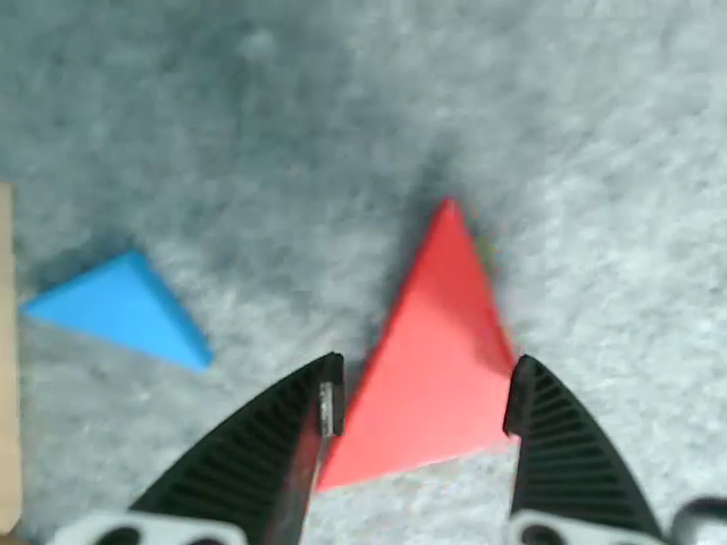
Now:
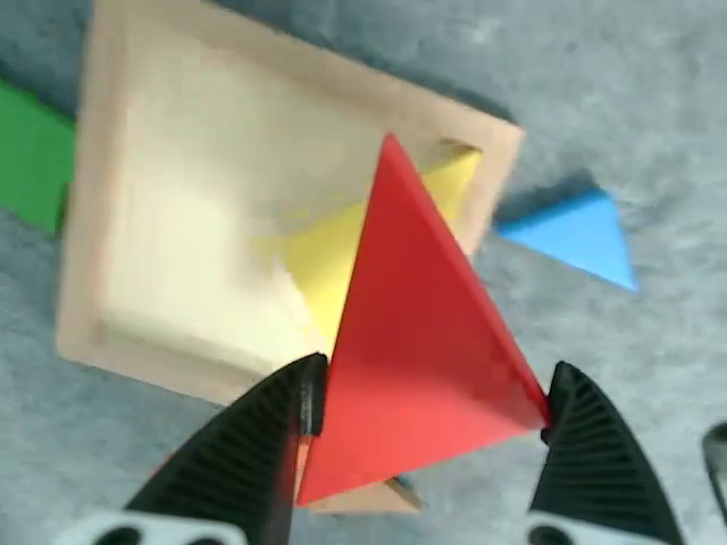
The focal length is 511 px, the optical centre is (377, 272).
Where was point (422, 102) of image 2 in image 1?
out of view
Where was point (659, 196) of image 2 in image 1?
[212, 253]
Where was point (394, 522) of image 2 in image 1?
out of view
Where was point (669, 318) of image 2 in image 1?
hidden
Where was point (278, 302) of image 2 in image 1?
out of view
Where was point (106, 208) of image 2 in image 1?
out of view
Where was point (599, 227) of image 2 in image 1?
[123, 299]
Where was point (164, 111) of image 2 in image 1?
out of view
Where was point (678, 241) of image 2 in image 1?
[257, 303]
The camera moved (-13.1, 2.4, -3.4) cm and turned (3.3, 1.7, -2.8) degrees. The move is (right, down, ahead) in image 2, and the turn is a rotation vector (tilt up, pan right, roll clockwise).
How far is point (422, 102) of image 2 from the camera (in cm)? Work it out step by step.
Match in image 1: out of view, so can't triangulate
Depth ≈ 14.3 cm
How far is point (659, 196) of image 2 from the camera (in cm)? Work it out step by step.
Match in image 1: (212, 253)
Lens distortion: small
Without the rotation = (212, 253) rotated by (-3.3, -1.7, 2.8) degrees = (196, 274)
Disparity in x = 196 − 659 = -463 px
Pixels from centre = 196 − 377 = -181 px
Depth = (focal length × move right − pixels from centre × move ahead) / disparity = (511 × (-13.1) − (-181) × (-3.4)) / (-463) = (-6694.1 − 615.4) / (-463) = -7309.5 / (-463) = 15.8 cm
